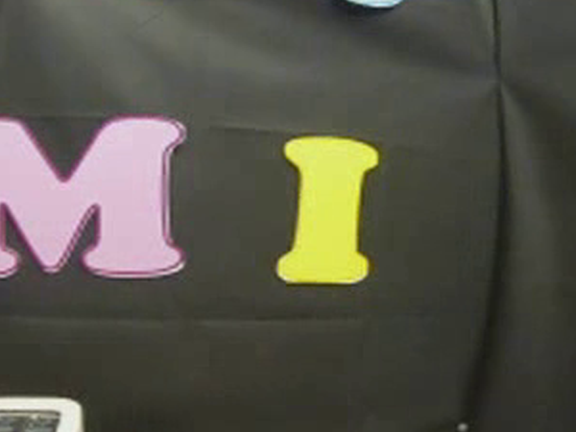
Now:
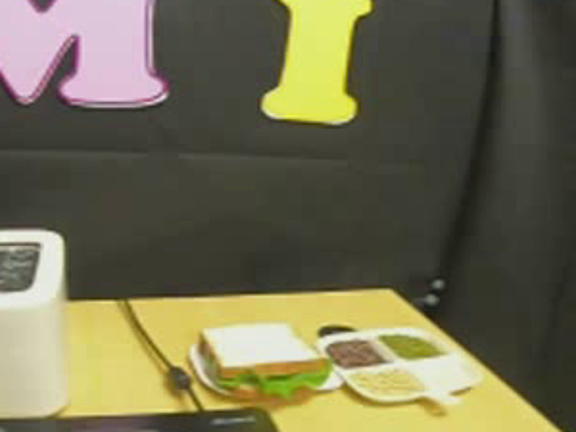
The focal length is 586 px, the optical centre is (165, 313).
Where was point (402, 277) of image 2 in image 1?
[421, 425]
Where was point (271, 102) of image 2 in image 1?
[285, 266]
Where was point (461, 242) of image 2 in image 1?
[482, 387]
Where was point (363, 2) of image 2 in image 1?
[370, 155]
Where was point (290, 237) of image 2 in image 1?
[309, 394]
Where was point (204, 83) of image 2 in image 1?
[219, 250]
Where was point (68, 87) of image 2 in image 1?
[90, 257]
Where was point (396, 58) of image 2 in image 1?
[406, 210]
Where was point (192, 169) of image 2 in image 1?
[210, 335]
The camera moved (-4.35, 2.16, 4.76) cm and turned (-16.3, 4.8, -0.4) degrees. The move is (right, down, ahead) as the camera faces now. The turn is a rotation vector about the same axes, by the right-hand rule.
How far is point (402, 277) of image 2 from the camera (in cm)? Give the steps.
In image 1: (421, 425)
Lens distortion: too large to triangulate
Estimated depth: about 103.5 cm
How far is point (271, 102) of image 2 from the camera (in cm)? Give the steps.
In image 1: (285, 266)
Lens distortion: too large to triangulate
Estimated depth: about 82.0 cm
